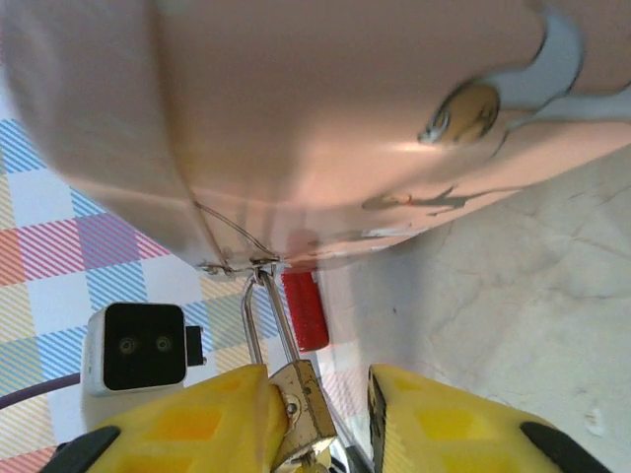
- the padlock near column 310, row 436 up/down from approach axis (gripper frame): 3 cm down
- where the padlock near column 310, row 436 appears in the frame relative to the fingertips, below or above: below
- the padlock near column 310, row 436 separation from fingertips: 3 cm
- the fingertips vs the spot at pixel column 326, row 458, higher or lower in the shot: higher
